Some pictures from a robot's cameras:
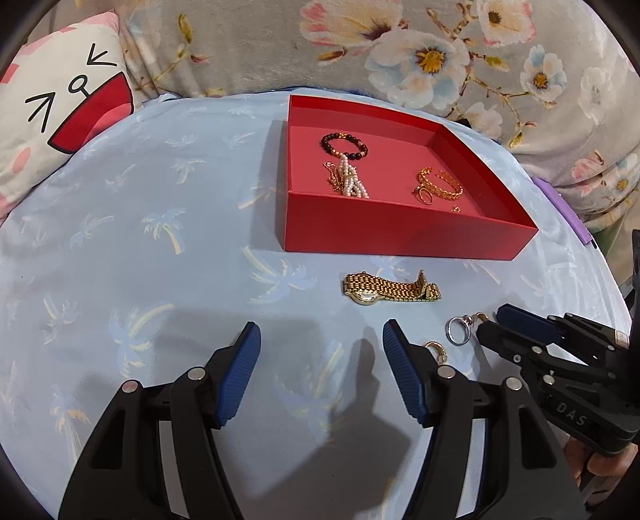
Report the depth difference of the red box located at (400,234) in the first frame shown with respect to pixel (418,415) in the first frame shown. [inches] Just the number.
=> 3.8
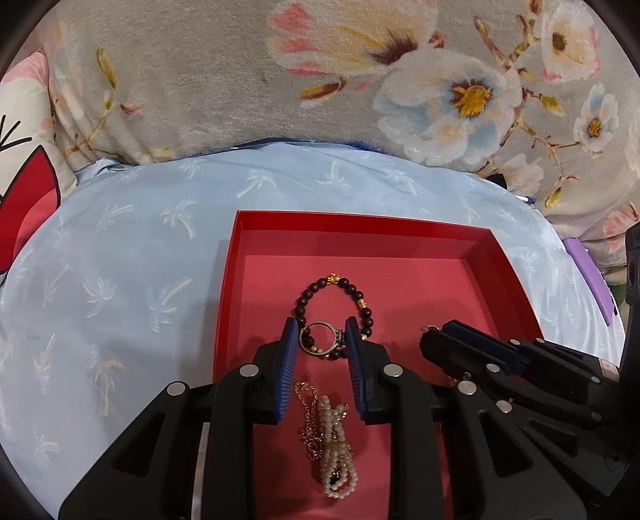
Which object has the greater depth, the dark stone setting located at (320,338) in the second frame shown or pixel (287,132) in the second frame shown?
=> pixel (287,132) in the second frame shown
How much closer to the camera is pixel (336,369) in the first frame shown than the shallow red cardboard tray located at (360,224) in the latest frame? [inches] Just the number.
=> 2.8
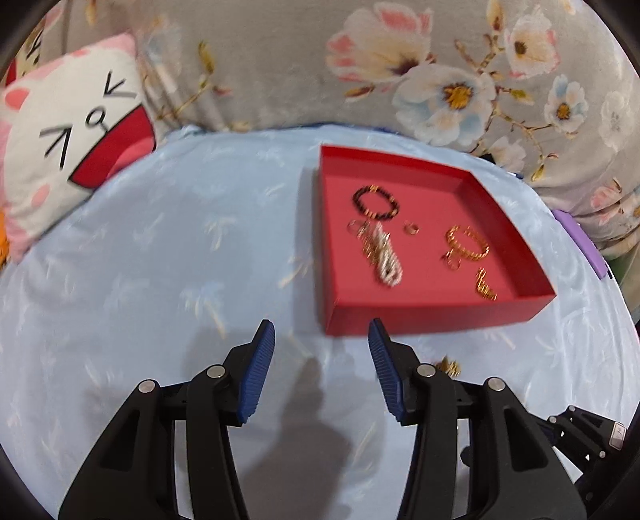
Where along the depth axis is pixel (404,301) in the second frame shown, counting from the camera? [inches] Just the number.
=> 7.8
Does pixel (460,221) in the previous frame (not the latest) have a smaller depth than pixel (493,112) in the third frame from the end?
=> Yes.
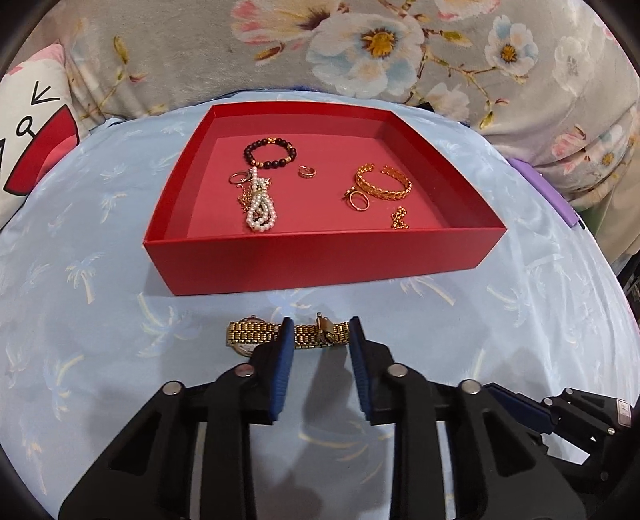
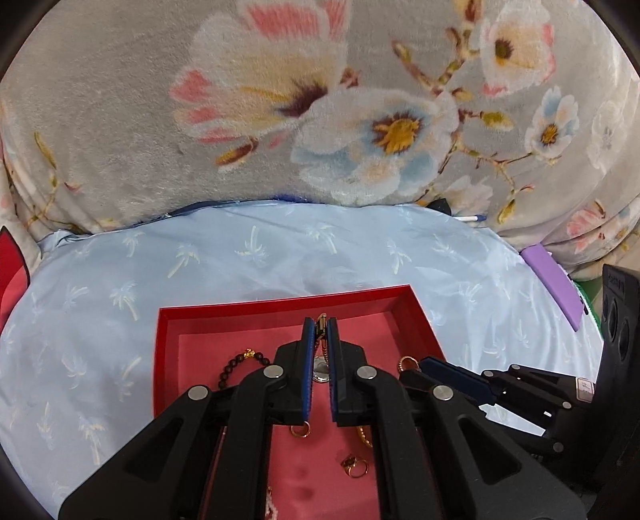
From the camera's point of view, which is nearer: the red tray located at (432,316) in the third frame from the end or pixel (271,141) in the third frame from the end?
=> red tray located at (432,316) in the third frame from the end
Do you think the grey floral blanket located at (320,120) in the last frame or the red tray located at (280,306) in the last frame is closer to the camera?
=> red tray
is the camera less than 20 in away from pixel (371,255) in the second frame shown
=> Yes.
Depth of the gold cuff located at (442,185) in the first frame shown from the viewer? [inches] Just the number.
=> 10.7
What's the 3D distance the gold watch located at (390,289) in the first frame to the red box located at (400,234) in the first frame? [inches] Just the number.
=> 1.5
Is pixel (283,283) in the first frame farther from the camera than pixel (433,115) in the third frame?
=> No.
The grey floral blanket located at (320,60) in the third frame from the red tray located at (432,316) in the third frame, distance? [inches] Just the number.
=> 16.8
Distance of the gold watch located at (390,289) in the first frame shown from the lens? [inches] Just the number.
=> 6.1
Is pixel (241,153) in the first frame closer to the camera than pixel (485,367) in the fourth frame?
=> No.
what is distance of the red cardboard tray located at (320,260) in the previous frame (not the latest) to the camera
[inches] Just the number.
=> 5.3
